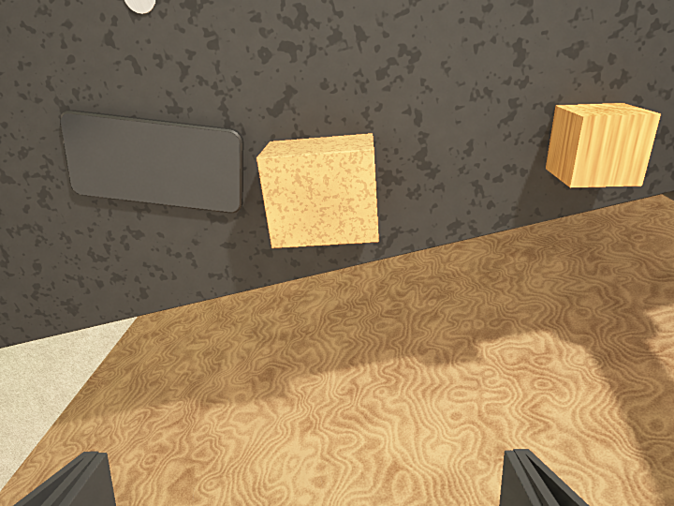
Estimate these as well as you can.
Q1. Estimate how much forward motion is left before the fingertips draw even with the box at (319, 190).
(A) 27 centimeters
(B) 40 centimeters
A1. A

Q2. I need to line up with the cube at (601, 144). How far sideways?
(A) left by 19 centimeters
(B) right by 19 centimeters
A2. B

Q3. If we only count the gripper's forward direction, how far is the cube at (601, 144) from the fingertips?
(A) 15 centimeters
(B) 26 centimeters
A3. B

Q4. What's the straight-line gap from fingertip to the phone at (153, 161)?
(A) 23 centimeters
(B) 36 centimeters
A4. B

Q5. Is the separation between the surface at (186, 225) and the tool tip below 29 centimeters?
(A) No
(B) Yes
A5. A

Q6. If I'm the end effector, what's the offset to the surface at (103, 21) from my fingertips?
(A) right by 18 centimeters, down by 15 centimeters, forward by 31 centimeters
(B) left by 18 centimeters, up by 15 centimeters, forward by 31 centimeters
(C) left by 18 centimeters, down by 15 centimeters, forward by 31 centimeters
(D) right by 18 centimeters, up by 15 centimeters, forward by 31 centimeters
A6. B

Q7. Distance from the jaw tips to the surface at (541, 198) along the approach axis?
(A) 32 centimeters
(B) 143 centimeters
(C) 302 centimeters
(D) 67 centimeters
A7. A

